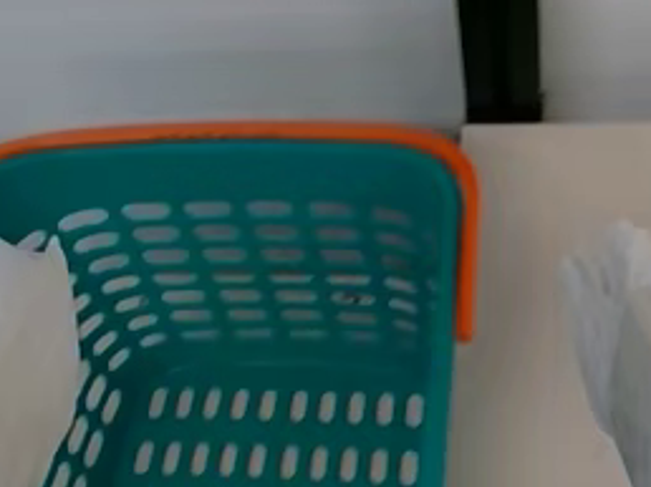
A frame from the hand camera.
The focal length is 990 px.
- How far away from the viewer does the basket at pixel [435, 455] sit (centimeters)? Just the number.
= 35.8
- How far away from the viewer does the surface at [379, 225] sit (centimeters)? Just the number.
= 50.6
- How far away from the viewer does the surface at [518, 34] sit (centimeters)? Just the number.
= 48.6
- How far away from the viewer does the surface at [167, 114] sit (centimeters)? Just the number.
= 63.8
